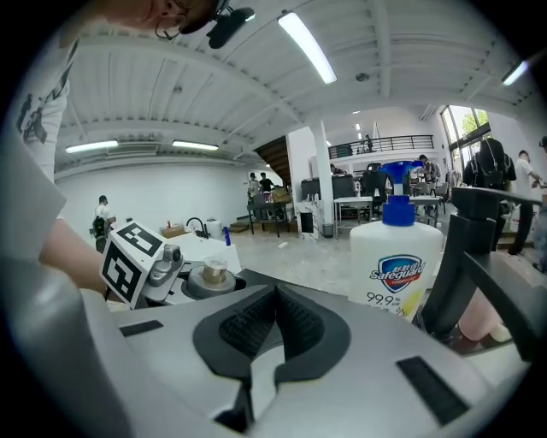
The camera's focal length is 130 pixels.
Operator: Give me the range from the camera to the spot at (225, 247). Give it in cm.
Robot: 130
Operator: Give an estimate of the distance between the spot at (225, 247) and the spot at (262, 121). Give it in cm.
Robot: 349
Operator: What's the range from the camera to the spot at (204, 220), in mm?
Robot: 4867
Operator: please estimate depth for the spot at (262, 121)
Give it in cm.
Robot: 306
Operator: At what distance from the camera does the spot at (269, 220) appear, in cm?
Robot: 410
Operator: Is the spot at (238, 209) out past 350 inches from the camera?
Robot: no
